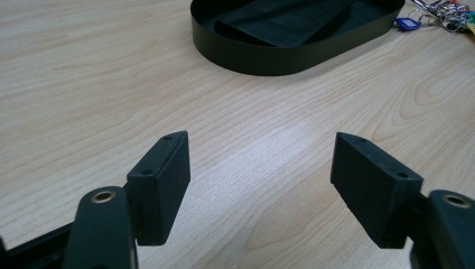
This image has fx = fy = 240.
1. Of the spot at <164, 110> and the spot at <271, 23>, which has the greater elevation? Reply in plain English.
The spot at <271, 23> is higher.
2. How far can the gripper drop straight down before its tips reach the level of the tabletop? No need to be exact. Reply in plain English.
I'd estimate 5 centimeters.
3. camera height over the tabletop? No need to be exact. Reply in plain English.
The camera is at 14 centimeters.
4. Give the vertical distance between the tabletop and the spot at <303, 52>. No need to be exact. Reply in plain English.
Its height is 2 centimeters.
